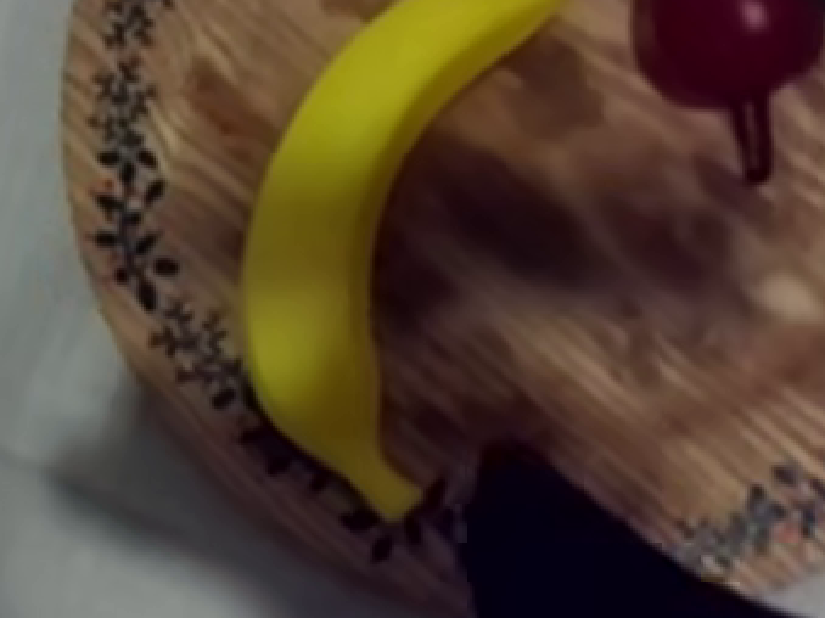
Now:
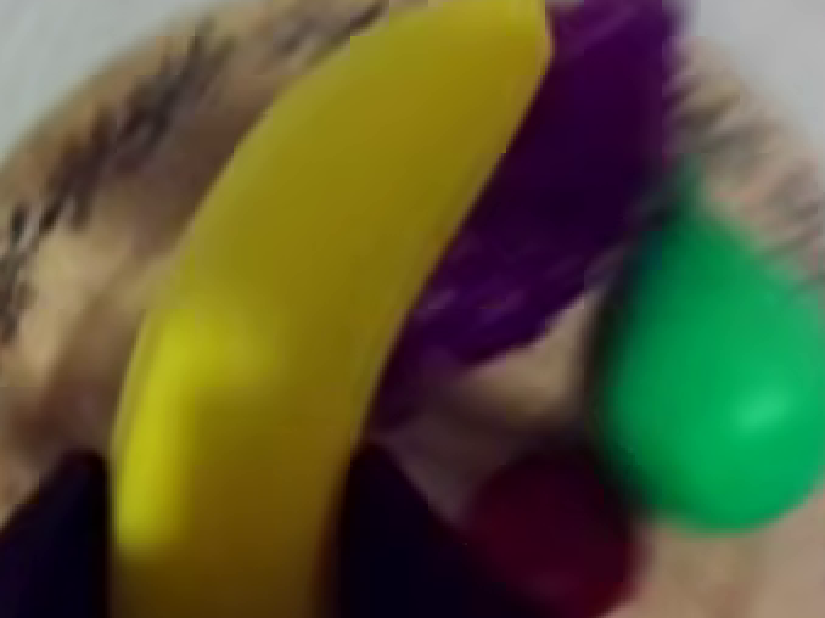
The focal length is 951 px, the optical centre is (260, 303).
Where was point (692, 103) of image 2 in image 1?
out of view
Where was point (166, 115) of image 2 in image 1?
out of view
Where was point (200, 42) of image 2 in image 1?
out of view
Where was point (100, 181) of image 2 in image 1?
out of view
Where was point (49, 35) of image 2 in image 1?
out of view
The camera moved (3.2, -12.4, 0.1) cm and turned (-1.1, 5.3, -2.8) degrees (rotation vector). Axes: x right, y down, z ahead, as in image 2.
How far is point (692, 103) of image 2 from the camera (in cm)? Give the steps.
Same point in image 1: out of view, so can't triangulate
Depth by eye ≈ 22.5 cm
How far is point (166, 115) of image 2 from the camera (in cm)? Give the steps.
Same point in image 1: out of view, so can't triangulate
Depth by eye ≈ 25.0 cm
